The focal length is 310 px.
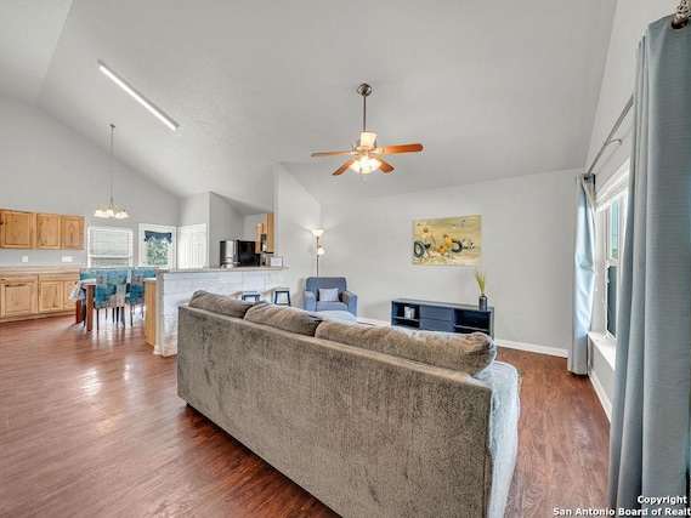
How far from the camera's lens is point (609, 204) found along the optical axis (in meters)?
3.32

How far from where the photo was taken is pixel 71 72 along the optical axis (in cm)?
493

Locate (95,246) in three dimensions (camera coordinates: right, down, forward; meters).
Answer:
(-5.66, -0.28, 6.76)

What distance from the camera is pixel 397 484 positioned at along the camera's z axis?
1290 mm

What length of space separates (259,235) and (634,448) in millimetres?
6200

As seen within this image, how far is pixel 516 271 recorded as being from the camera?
4616 millimetres

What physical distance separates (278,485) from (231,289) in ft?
10.5

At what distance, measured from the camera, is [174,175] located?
696 centimetres

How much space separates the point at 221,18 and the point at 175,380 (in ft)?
12.2

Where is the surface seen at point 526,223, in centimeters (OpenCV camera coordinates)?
(252, -50, 455)

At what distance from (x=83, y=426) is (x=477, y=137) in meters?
4.87

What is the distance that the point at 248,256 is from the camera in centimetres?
657

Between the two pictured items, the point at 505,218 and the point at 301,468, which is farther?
the point at 505,218

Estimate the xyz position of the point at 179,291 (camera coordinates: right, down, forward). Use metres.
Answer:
(-2.20, 0.43, 4.00)

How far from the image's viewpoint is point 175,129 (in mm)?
5203

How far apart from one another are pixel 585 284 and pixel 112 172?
9.09 m

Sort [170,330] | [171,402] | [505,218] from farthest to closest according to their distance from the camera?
[505,218], [170,330], [171,402]

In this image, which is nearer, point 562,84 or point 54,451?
point 54,451

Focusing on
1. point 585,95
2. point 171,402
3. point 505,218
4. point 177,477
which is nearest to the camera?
point 177,477

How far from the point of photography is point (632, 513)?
1280 millimetres

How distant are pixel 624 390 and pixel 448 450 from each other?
906 mm

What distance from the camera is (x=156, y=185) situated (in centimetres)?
778

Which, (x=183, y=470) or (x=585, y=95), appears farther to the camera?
(x=585, y=95)
